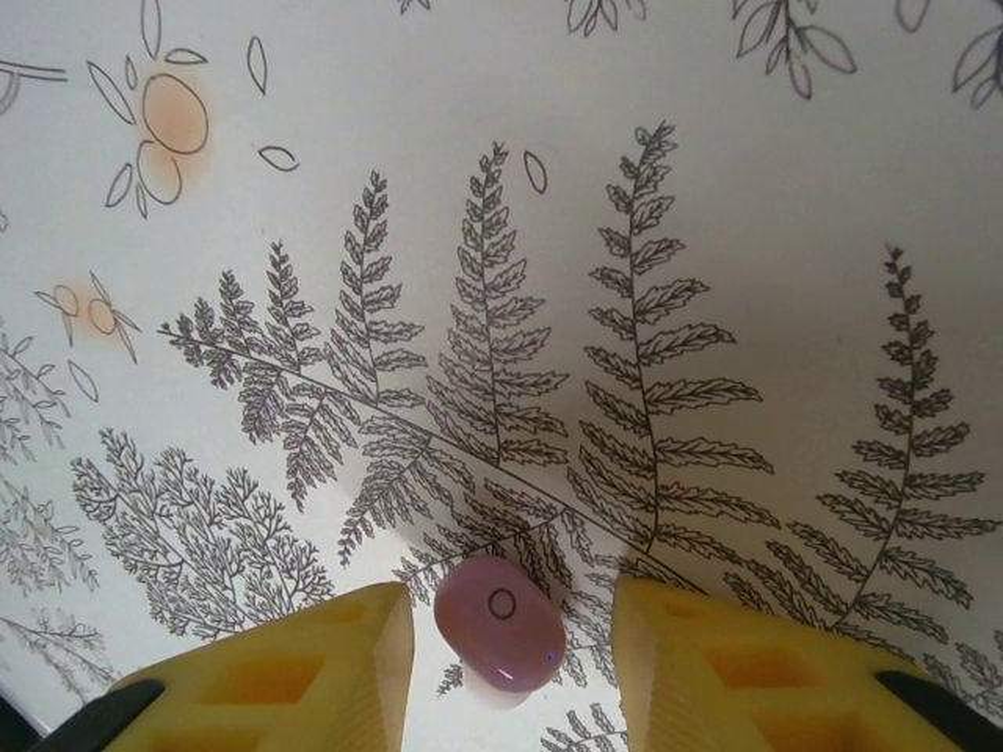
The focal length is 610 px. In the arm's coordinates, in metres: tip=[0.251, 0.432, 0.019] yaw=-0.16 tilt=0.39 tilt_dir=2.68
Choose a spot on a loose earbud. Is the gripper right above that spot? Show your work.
Loose earbud: at (499, 625)
Spot straight below the gripper: (513, 608)
Gap right in the image ≈ 0.000 m
Gap up in the image ≈ 0.002 m
Image right, in the arm's axes = (cos(yaw), sin(yaw)) = (cos(-0.16), sin(-0.16)) = (0.987, -0.159)
Image up, in the arm's axes = (-sin(yaw), cos(yaw)) = (0.159, 0.987)
Move = gap right × image right + gap up × image up = 0.000 × (0.987, -0.159) + 0.002 × (0.159, 0.987) = (0.000, 0.002) m
New position = tip + move = (0.251, 0.432) + (0.000, 0.002) = (0.251, 0.434) m
Distance to move = √(0.000² + 0.002²) = 0.002 m
Lined up (within 0.02 m)? 0.002 < 0.02, so yes
